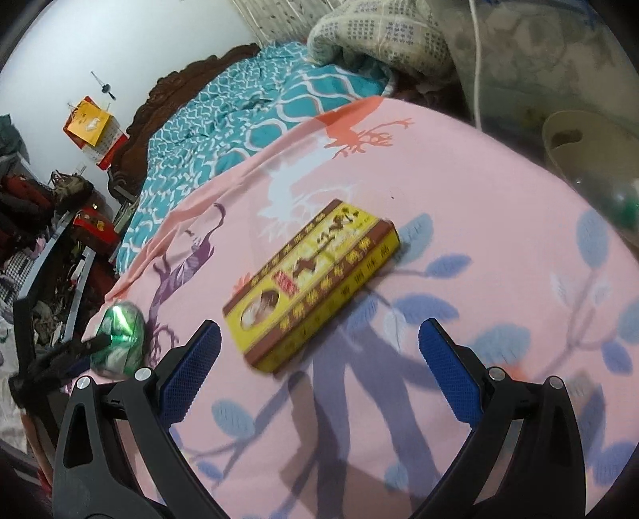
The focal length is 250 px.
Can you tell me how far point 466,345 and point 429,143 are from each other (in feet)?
0.645

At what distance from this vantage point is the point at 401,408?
0.102 metres

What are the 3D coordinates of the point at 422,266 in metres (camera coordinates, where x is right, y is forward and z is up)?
(0.064, 0.144, -0.006)

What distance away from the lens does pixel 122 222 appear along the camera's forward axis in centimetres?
145.7

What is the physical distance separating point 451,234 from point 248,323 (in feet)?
0.475

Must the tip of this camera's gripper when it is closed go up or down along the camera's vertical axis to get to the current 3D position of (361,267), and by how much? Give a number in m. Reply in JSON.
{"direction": "up", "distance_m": 0.030}

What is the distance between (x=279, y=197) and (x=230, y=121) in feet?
2.728

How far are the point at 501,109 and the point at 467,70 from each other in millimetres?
87

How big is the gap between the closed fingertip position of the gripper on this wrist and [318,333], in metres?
0.024

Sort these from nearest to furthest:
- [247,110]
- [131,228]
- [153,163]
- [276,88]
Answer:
[131,228] → [276,88] → [247,110] → [153,163]

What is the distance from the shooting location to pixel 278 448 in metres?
0.113

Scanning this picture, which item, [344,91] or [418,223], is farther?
[344,91]

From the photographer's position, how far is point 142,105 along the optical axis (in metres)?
1.347

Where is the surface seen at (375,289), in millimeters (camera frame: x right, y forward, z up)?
(35, 151, -21)

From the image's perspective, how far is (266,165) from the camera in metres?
0.352

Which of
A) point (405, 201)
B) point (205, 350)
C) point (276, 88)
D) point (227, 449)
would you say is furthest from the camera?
point (276, 88)

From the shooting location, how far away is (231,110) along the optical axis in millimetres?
967

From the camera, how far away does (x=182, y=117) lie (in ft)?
4.683

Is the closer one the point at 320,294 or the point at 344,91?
the point at 320,294

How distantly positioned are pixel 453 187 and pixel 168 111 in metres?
2.198

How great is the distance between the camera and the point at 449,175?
0.576 ft

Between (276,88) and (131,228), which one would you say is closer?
(131,228)

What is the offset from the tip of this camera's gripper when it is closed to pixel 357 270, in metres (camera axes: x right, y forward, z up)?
(0.021, 0.016, 0.028)

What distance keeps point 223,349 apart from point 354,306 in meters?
0.113

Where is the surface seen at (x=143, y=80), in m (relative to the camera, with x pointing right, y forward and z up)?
(-1.460, 1.244, 1.469)

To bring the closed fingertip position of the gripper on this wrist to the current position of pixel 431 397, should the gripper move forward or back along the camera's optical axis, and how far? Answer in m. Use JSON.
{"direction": "back", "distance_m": 0.031}

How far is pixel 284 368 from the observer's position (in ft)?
0.480
